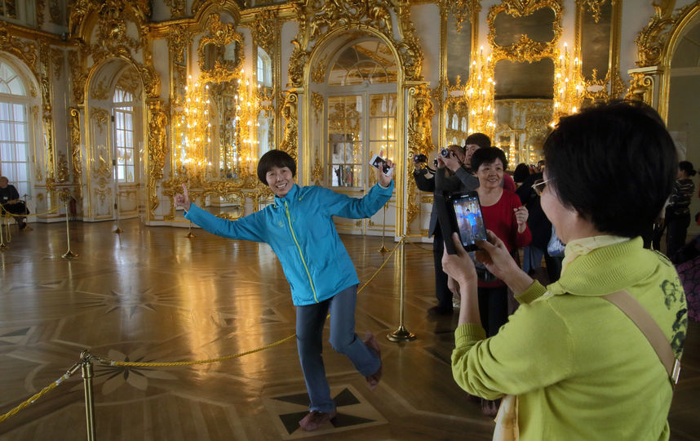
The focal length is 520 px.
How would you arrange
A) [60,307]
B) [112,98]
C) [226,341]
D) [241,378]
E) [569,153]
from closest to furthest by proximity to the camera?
[569,153] → [241,378] → [226,341] → [60,307] → [112,98]

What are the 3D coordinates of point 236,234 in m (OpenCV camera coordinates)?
(-0.66, 0.08, 2.99)

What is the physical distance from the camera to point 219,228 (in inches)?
117

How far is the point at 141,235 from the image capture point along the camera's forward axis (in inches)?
437

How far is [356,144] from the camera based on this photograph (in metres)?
11.1

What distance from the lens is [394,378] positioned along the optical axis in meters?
3.65

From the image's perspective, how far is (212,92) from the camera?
12086 mm

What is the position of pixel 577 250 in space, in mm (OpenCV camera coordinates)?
(473, 62, 1077)

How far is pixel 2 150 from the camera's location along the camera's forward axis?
12.8m

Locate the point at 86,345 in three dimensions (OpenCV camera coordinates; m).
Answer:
(-2.19, 1.04, 4.31)

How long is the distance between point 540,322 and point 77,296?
6.08 m

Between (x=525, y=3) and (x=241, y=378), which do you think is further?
(x=525, y=3)

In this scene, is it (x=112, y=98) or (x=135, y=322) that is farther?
(x=112, y=98)

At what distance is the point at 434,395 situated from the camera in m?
3.38

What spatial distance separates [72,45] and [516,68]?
36.4ft

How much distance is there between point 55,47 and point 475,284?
15090 millimetres

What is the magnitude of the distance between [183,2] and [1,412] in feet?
35.8

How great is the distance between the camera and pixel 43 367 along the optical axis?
3846mm

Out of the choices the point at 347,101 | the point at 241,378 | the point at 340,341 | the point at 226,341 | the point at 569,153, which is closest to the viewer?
the point at 569,153

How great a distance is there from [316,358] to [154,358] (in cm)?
177

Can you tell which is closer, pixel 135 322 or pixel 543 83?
pixel 135 322

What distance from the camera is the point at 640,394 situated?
3.36 ft

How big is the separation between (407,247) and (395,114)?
2957mm
